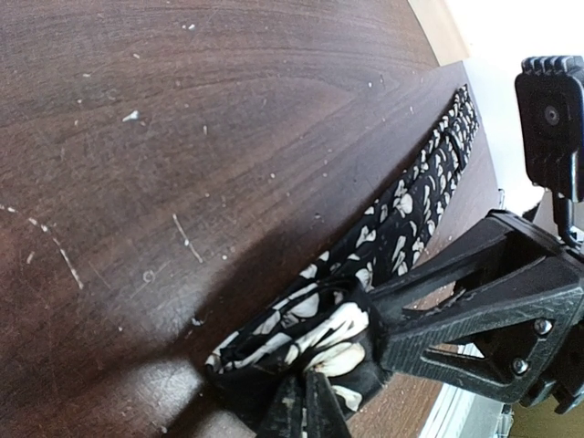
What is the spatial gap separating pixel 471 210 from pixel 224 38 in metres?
0.351

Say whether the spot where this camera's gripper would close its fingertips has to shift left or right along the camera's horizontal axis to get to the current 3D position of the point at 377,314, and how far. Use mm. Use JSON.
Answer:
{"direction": "right", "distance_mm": 25}

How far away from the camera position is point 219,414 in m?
0.095

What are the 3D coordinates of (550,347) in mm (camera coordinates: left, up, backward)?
(-97, -46, -85)

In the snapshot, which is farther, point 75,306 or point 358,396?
point 358,396

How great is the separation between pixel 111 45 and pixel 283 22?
9.3 centimetres

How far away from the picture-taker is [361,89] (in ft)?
0.594

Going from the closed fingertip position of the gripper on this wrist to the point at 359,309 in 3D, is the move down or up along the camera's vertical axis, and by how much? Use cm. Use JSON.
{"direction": "up", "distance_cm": 2.7}

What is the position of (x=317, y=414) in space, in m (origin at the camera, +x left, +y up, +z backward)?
(-0.004, -0.046, -0.066)

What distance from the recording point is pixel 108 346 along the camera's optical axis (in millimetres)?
73

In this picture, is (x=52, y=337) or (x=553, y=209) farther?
(x=553, y=209)

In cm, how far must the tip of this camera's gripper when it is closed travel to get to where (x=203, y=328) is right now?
3.8

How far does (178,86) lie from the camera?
0.312 feet

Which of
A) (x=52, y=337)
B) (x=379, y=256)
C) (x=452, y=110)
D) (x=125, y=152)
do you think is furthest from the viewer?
(x=452, y=110)

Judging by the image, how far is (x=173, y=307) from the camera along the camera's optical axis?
0.293 ft

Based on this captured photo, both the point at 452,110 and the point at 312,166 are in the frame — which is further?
the point at 452,110

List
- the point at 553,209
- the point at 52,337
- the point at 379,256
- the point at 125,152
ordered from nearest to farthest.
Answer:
the point at 52,337, the point at 125,152, the point at 553,209, the point at 379,256

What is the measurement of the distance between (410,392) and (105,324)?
0.690 feet

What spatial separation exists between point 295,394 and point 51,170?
0.093 metres

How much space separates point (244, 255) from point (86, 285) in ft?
0.185

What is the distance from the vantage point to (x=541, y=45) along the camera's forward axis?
1.341ft

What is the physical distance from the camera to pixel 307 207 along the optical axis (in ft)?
0.445

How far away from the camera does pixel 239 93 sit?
4.49 inches

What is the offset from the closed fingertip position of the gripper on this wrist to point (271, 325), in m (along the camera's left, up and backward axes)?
(0.011, 0.019, -0.007)

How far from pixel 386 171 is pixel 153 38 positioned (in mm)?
154

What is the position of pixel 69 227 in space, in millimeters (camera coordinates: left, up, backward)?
(64, 0, -69)

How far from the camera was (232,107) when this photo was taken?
11.1cm
